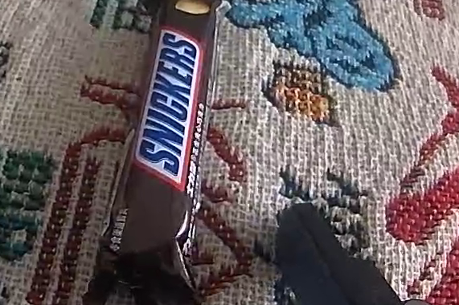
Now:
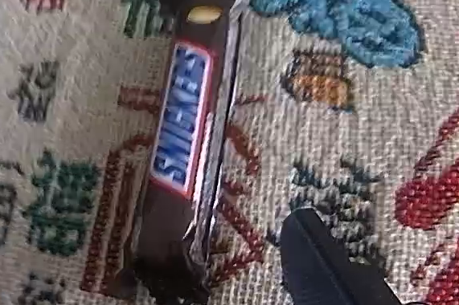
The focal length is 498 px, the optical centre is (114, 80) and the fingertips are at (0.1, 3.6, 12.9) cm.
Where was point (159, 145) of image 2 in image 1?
[147, 129]
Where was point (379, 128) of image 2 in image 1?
[363, 144]
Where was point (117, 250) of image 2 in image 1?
[77, 256]
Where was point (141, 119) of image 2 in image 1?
[107, 113]
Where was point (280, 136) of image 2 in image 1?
[264, 143]
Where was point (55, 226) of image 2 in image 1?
out of view
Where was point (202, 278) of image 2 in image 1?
[193, 286]
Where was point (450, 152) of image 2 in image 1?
[432, 171]
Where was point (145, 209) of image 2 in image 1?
[127, 203]
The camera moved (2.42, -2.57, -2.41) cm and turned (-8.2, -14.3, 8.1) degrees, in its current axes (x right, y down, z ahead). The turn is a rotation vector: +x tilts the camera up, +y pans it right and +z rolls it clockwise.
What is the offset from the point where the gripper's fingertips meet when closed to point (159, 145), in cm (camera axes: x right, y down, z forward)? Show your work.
Same point in image 1: (147, 129)
Lens distortion: small
Corrected for the turn = (147, 129) rotated by (8.2, 14.3, -8.1) degrees = (278, 44)
Shift in x = 278 - 159 = 119 px
Pixels from centre = 278 - 114 = 164 px
Depth = (focal length × move right - pixels from centre × move ahead) / shift = (498 × 2.42 - 164 × (-2.41)) / 119 = (1205.16 - (-395.24)) / 119 = 1600.4 / 119 = 13.4 cm
Right of the camera = (x - centre x) × depth / focal length = (159 - 114) × 13.4 / 498 = 1.2 cm
Down from the camera = (y - centre y) × depth / focal length = (145 - 80) × 13.4 / 498 = 1.7 cm
Offset = (right, down, depth) - fingertips = (1.2, 1.7, 13.4) - (0.1, 3.6, 12.9) = (1.1, -1.9, 0.5) cm
Between the fingers? maybe
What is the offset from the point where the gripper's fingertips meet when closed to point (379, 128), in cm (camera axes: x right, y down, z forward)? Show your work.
Same point in image 1: (363, 144)
Lens distortion: significant, but it mostly cancels in the depth
Corrected for the turn = (363, 144) rotated by (8.2, 14.3, -8.1) degrees = (546, 25)
Shift in x = 546 - 379 = 167 px
Pixels from centre = 546 - 114 = 432 px
Depth = (focal length × move right - pixels from centre × move ahead) / shift = (498 × 2.42 - 432 × (-2.41)) / 167 = (1205.16 - (-1041.12)) / 167 = 2246.28 / 167 = 13.5 cm
Right of the camera ≈ 8.0 cm
Down from the camera ≈ 1.5 cm
Offset = (right, down, depth) - fingertips = (8.0, 1.5, 13.5) - (0.1, 3.6, 12.9) = (7.9, -2.1, 0.6) cm
Between the fingers? no
